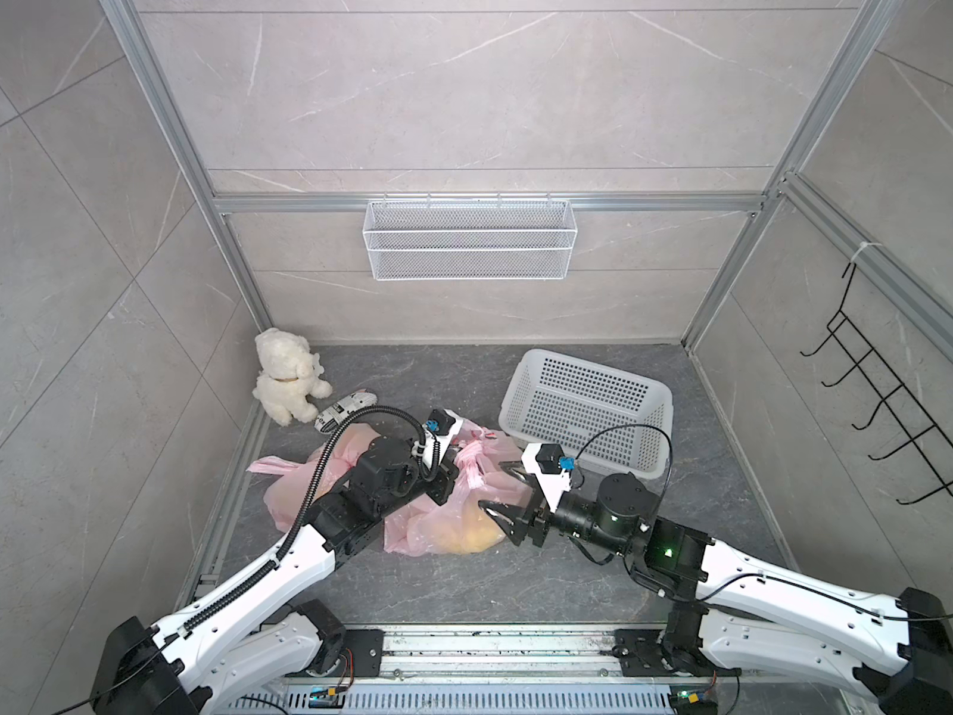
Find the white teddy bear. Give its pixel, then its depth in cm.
(287, 384), 99.7 cm
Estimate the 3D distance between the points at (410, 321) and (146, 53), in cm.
74.6
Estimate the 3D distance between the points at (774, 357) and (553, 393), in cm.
49.1
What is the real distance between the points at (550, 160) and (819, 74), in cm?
48.2
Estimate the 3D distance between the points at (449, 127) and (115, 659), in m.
0.91
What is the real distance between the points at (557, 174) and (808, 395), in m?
0.67
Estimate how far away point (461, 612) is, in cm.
79.6
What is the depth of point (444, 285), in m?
1.12
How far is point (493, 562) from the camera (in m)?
0.85
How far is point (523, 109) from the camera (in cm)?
80.9
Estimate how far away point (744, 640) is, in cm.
58.6
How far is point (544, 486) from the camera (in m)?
0.57
